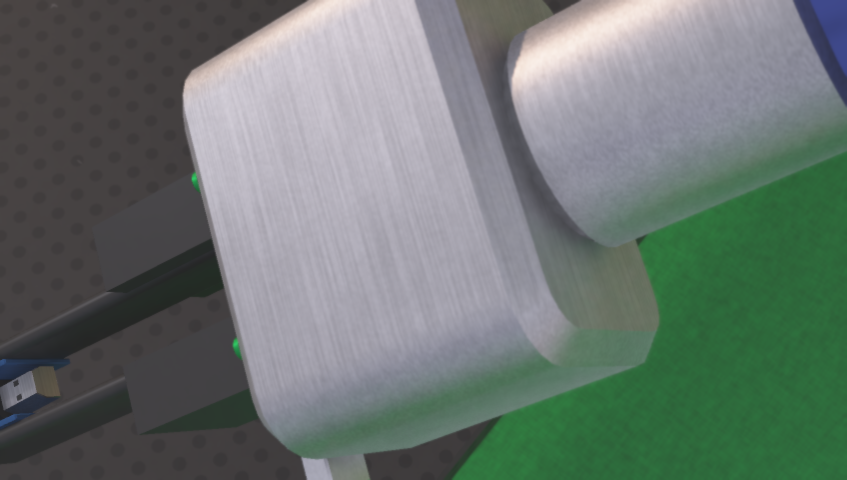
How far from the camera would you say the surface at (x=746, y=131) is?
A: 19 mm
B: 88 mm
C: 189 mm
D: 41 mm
C
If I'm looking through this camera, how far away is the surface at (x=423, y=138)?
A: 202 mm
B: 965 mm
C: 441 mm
A
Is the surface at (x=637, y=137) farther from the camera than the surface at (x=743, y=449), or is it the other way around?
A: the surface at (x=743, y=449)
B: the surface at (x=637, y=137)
A
